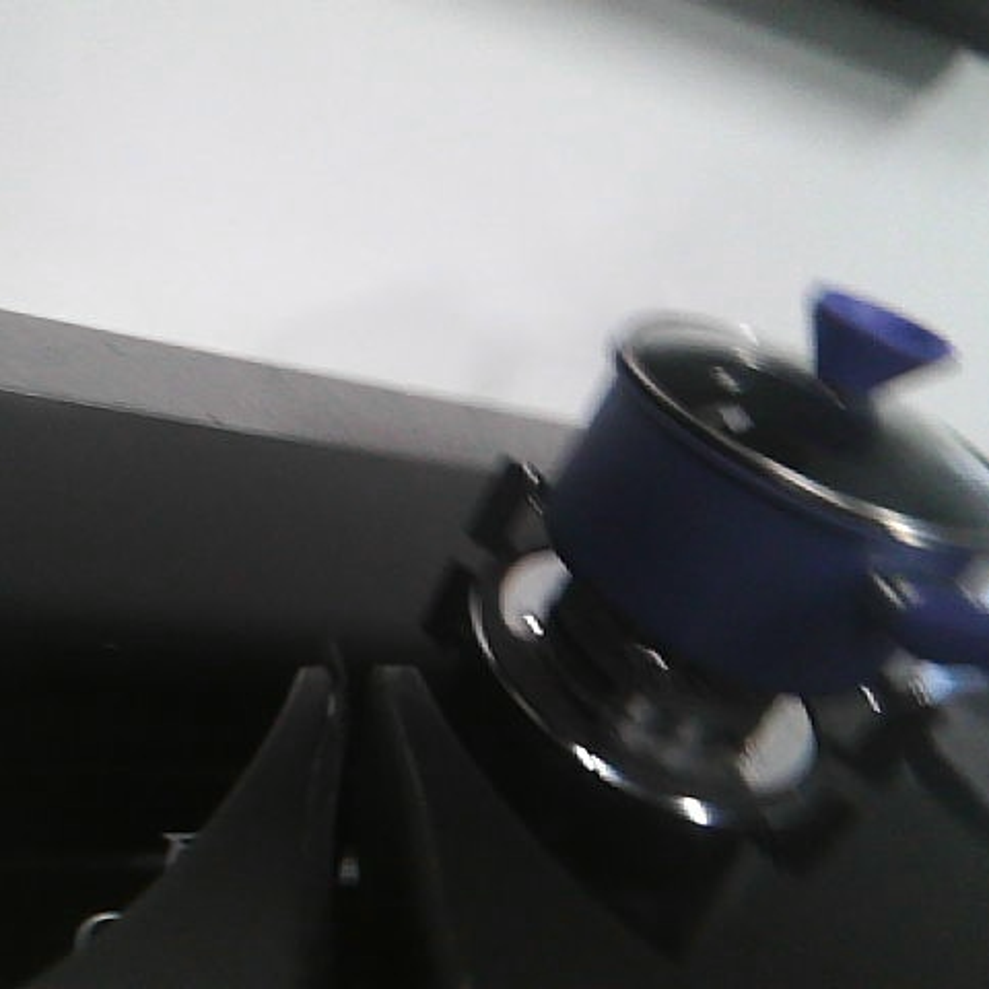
Q1. Work out how far the purple lid knob at 866,345 is from the camera's viewpoint. [millimetres]
A1. 366 millimetres from the camera.

Q2. How far left or right should I steer the arm to line up with the purple lid knob at 866,345 in millimetres?
A2. Approximately 184 millimetres right.

